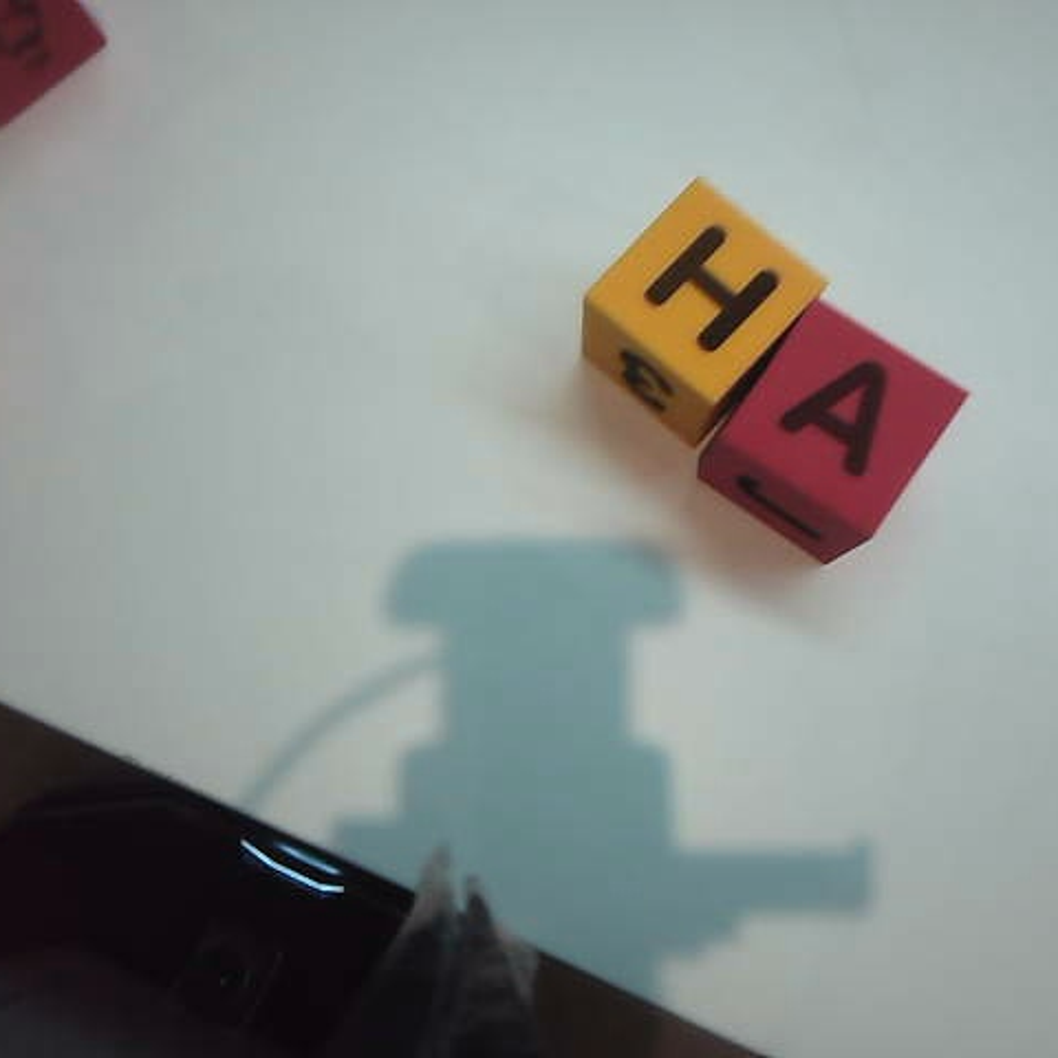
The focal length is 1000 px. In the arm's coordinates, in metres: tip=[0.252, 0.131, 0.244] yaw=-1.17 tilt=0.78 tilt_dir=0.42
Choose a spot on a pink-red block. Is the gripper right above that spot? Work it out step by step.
Pink-red block: at (5, 49)
Spot straight below the gripper: (536, 810)
Error right in the picture ~ -0.180 m
Error up in the picture ~ 0.239 m
Picture right, in the arm's axes = (cos(yaw), sin(yaw)) = (cos(-1.17), sin(-1.17)) = (0.390, -0.921)
Picture up, in the arm's axes = (-sin(yaw), cos(yaw)) = (0.921, 0.390)
Move = error right * picture right + error up * picture up = -0.180 * (0.390, -0.921) + 0.239 * (0.921, 0.390) = (0.150, 0.259) m
Goal = tip + move = (0.252, 0.131) + (0.150, 0.259) = (0.402, 0.390) m
Length of the move = sqrt(0.150**2 + 0.259**2) = 0.299 m
Lined up (within 0.02 m)? 0.299 >= 0.02, so no
